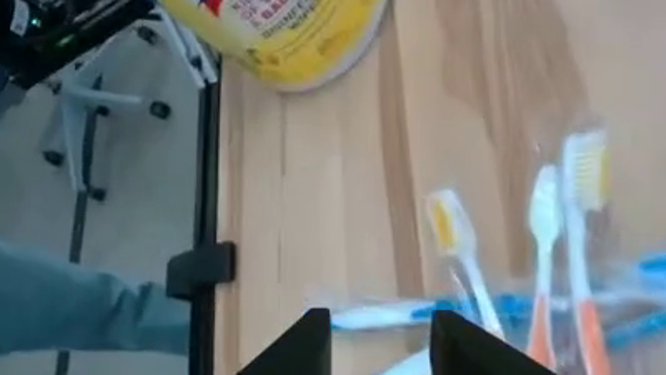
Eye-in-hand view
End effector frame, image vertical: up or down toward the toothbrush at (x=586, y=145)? Up.
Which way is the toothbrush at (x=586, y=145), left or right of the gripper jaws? Right.
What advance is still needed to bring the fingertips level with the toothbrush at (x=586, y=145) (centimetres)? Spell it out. Eleven centimetres.
